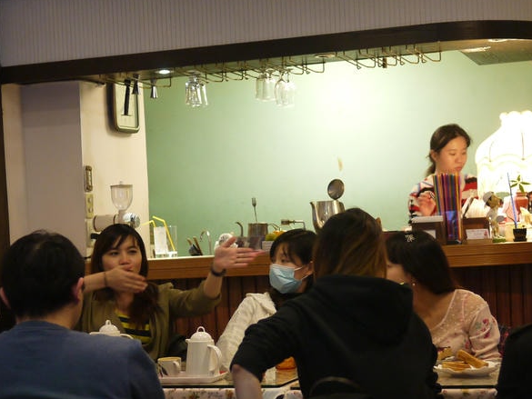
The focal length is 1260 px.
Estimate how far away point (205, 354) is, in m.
4.256
